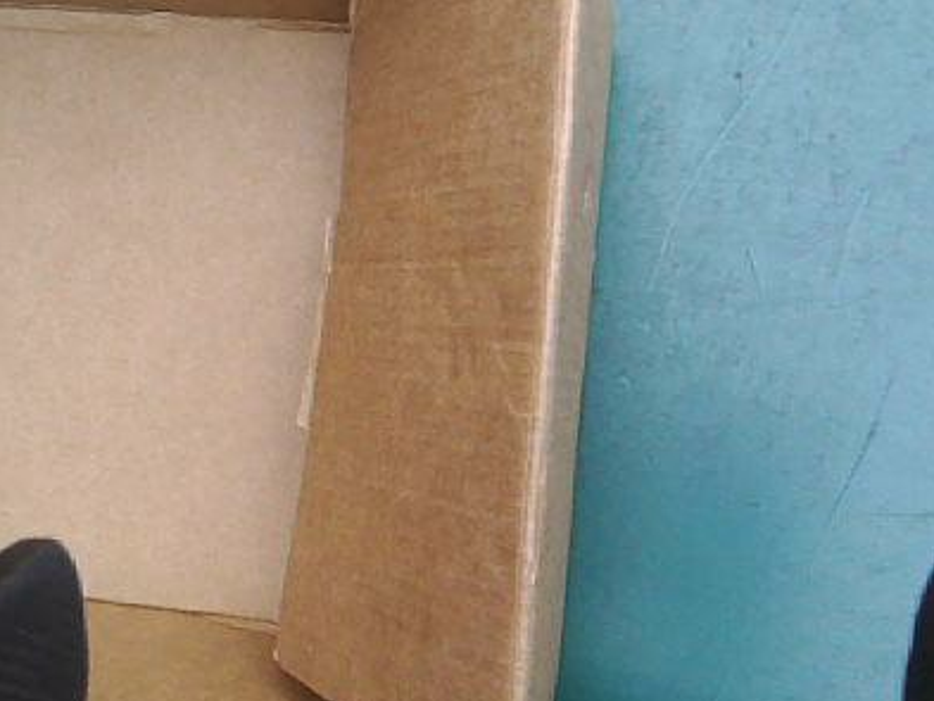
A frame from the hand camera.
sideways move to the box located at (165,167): 99 millimeters left.
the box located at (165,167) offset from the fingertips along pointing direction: 247 millimeters.
